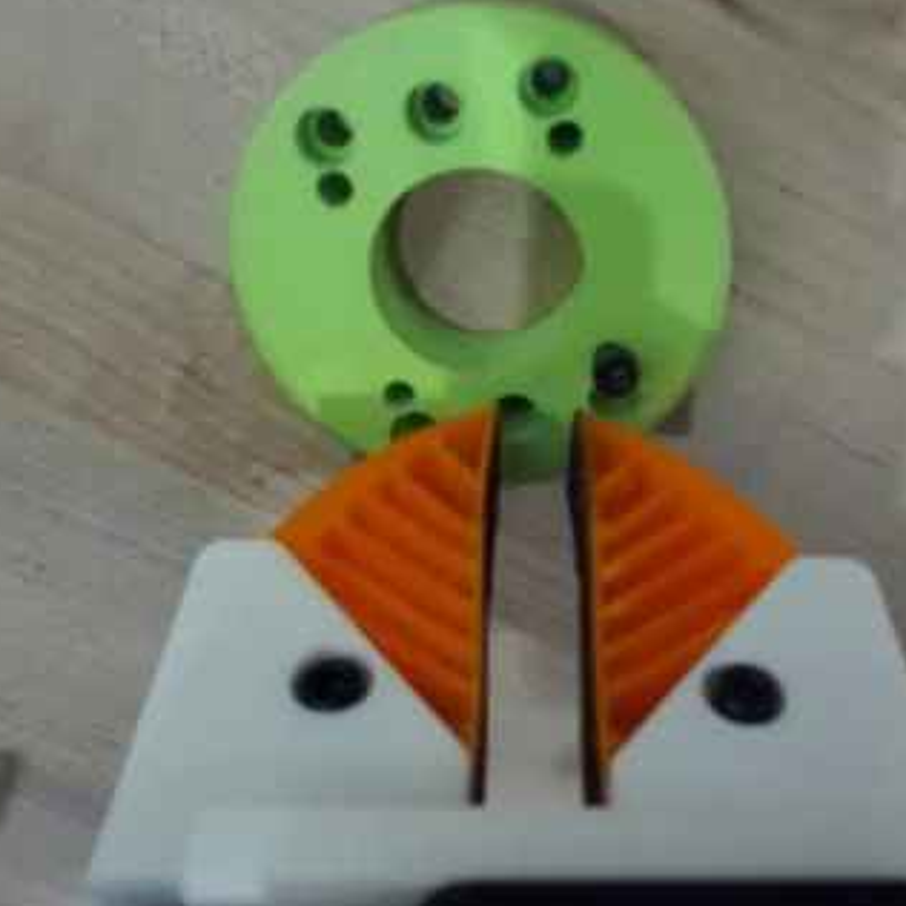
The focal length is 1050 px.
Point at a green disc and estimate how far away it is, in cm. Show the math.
Location: (483, 84)
Endpoints: (240, 185), (729, 282)
Apparent size = sqrt((729 - 240)^2 + (282 - 185)^2) = 499 px
True size: about 8.7 cm
Distance = focal length * true size / apparent size = 1050 * 8.7 / 499 = 18.3 cm
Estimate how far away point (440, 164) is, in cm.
17.8
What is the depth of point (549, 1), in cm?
18.5
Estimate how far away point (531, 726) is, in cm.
25.4
